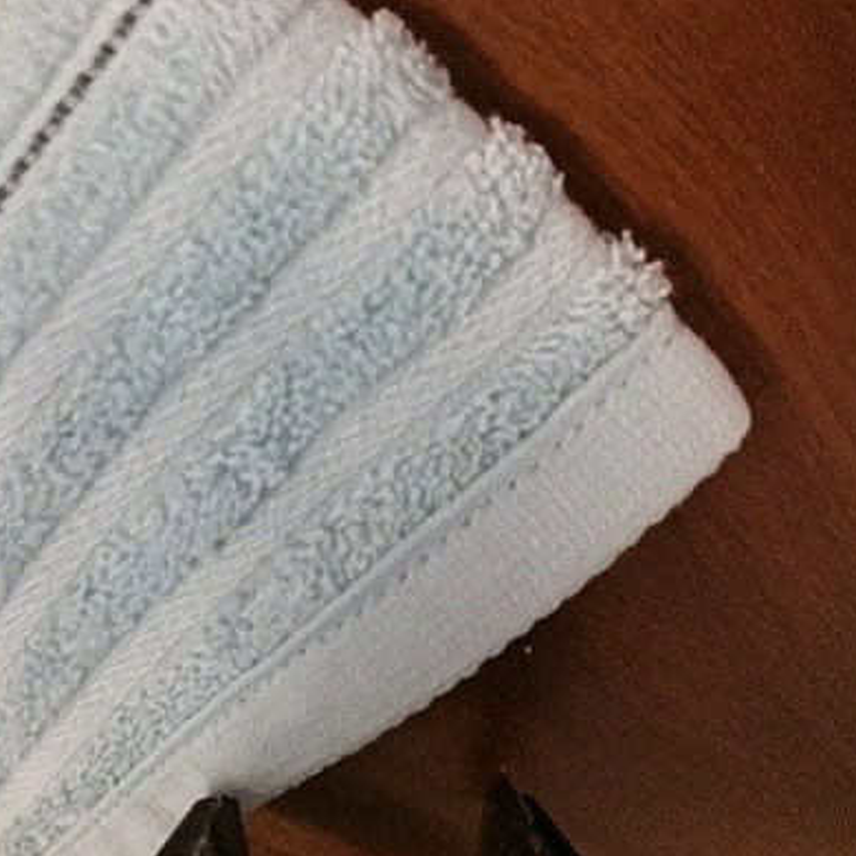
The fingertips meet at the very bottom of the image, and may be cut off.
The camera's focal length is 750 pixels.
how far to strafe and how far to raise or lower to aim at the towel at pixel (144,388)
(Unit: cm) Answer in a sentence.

You point straight at the towel after moving 2.4 centimetres left and 6.0 centimetres up.

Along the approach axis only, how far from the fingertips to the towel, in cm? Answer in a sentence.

Looking down the gripper's axis, the fingertips are behind the towel by 1.1 centimetres.

